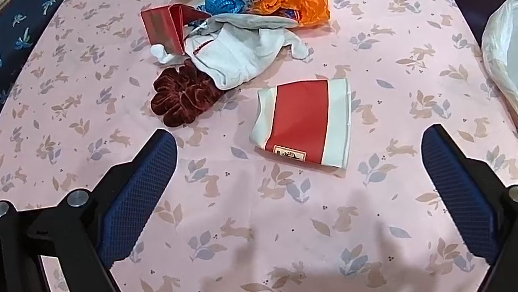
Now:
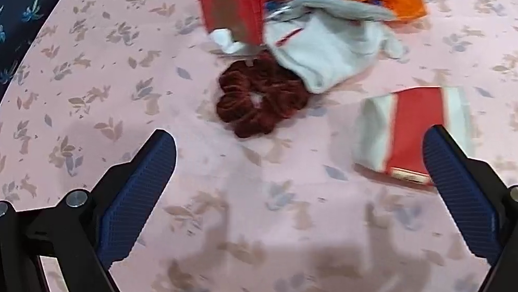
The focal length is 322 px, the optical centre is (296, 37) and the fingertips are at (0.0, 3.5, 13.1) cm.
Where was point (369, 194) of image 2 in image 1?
[265, 170]
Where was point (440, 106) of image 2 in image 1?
[321, 95]
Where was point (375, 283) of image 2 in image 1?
[268, 246]
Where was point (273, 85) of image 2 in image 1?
[192, 85]
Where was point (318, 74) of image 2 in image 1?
[224, 75]
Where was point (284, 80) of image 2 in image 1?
[201, 81]
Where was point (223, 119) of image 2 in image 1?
[157, 113]
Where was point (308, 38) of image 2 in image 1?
[218, 47]
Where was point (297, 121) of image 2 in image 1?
[213, 113]
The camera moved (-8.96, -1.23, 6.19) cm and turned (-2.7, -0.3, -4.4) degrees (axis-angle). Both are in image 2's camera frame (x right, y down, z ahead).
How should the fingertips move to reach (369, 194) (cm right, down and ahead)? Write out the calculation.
Same point in image 1: (265, 170)
Lens distortion: too large to triangulate
Estimated depth ≈ 21.6 cm
Right of the camera ≈ 5.4 cm
Down from the camera ≈ 11.7 cm
Offset = (right, down, depth) - fingertips = (5.4, 11.7, 21.6) - (0.0, 3.5, 13.1) = (5.4, 8.2, 8.5) cm
Between the fingers? no
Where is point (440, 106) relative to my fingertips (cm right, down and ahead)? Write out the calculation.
Same point in image 1: (321, 95)
Lens distortion: too large to triangulate
Estimated depth ≈ 22.7 cm
Right of the camera ≈ 11.1 cm
Down from the camera ≈ 5.3 cm
Offset = (right, down, depth) - fingertips = (11.1, 5.3, 22.7) - (0.0, 3.5, 13.1) = (11.1, 1.8, 9.6) cm
Between the fingers? no
